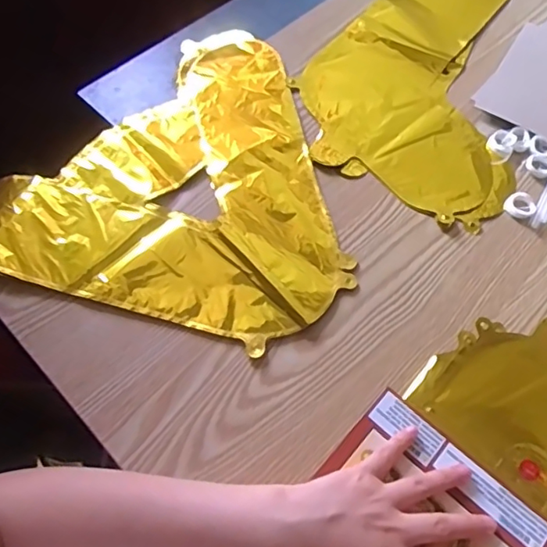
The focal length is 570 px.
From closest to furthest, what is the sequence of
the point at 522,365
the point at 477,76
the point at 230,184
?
the point at 522,365 → the point at 230,184 → the point at 477,76

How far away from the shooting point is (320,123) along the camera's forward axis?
61.0cm

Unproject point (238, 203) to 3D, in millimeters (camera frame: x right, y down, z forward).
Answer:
(-34, -69, 557)

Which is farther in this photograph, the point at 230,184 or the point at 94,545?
the point at 230,184

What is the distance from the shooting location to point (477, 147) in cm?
59.4

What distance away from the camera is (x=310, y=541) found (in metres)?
0.38

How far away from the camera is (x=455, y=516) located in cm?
41.1

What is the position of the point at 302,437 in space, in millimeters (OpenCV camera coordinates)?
(23, 129, 455)

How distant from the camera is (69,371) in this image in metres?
0.48

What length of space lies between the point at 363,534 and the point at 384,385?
12.0cm

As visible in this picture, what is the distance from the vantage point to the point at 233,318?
500 mm

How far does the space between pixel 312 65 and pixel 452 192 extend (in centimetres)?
22.5

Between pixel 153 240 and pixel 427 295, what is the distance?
259 millimetres

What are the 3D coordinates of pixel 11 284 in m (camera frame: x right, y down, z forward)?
(-0.236, 0.009, 0.522)

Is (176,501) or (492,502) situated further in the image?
(492,502)

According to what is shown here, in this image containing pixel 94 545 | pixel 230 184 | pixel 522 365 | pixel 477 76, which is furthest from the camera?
pixel 477 76

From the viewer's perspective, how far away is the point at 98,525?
0.37 m

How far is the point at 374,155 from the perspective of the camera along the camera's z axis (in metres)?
0.59

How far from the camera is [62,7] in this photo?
870 mm

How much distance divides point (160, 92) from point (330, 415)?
42.9cm

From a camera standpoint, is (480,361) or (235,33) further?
(235,33)

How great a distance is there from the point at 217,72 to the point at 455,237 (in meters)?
0.33

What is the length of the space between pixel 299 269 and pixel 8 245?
0.28 meters
